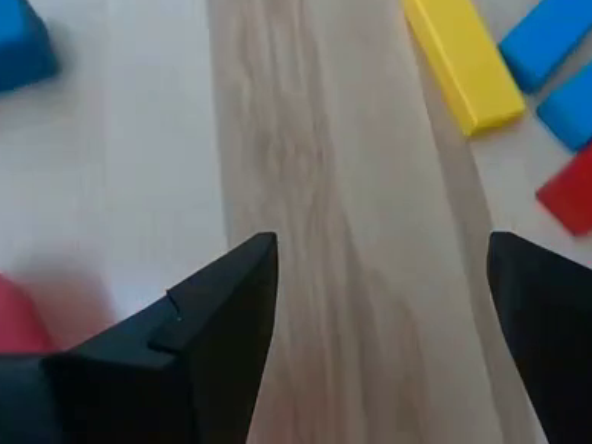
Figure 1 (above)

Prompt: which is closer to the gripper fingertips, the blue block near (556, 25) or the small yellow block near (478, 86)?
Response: The small yellow block.

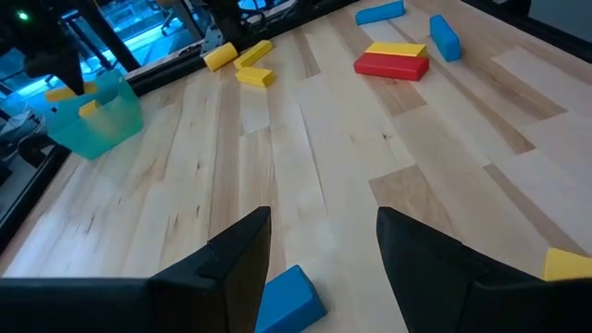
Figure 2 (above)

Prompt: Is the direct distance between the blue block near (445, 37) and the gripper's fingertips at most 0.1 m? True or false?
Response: False.

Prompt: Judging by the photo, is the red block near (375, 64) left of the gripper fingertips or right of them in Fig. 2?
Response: Right.

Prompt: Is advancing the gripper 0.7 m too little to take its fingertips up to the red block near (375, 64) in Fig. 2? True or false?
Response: False.

